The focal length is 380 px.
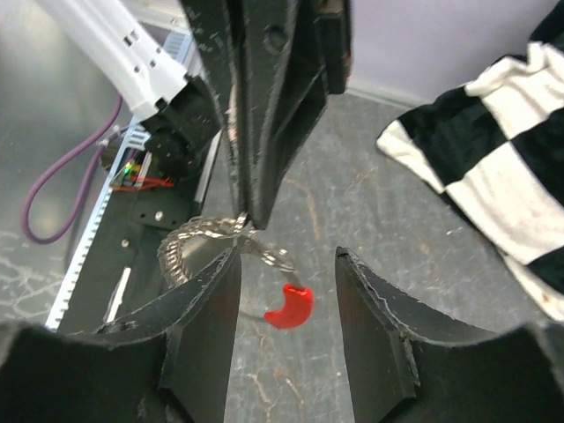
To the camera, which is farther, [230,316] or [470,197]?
[470,197]

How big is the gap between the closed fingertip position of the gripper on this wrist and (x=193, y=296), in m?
0.06

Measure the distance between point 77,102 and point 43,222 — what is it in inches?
7.35

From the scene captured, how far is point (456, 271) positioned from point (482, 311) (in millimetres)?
66

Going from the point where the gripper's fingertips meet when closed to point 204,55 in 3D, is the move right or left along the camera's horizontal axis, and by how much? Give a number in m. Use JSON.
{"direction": "left", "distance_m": 0.033}

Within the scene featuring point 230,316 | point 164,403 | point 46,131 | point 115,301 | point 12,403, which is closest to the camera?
point 12,403

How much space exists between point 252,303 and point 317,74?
356 millimetres

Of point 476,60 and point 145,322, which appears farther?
point 476,60

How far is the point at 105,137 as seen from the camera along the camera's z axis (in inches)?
20.83

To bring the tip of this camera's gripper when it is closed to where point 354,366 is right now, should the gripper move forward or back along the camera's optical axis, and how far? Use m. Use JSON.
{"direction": "back", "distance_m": 0.046}

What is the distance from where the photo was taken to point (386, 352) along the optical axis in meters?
0.07

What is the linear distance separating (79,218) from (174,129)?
0.18 meters

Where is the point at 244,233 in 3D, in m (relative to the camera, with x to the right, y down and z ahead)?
(-0.018, 0.010, 0.181)

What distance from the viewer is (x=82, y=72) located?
570 mm

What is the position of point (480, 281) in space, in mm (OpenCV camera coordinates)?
(300, 106, 564)

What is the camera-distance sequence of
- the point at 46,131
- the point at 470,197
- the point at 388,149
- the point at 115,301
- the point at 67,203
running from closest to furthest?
the point at 115,301, the point at 67,203, the point at 46,131, the point at 470,197, the point at 388,149

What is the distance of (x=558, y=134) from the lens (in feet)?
1.55

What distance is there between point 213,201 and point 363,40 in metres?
0.40

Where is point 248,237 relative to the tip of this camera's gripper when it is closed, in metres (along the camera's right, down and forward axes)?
(-0.018, -0.005, 0.034)

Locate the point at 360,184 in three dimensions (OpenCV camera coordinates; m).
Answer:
(0.123, -0.042, 0.593)

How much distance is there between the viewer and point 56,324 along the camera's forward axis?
42.4cm

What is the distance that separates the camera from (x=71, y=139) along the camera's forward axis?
52.1 centimetres

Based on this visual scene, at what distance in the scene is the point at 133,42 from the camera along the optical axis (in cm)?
37.6

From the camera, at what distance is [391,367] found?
64 millimetres

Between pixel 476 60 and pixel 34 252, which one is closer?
pixel 34 252

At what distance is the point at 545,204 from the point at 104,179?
589 millimetres

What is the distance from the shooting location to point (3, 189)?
47.3 cm
